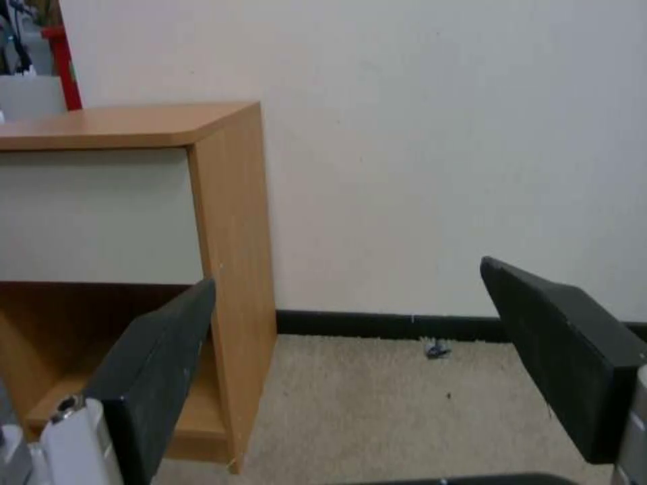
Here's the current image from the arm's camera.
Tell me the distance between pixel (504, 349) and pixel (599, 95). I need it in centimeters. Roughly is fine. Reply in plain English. Measured point to point, pixel (504, 349) and pixel (599, 95) are 48 cm apart.
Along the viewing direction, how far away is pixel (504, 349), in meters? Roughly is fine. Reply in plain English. Measured from the camera, pixel (504, 349) is 0.85 m away.
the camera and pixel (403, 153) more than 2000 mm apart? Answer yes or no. No
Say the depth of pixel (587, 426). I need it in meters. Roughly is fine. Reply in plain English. The estimated depth of pixel (587, 426) from the camera is 0.08 m.
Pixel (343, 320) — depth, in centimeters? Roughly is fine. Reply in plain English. Pixel (343, 320) sits 90 cm from the camera.
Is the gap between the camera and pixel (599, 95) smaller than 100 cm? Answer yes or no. Yes
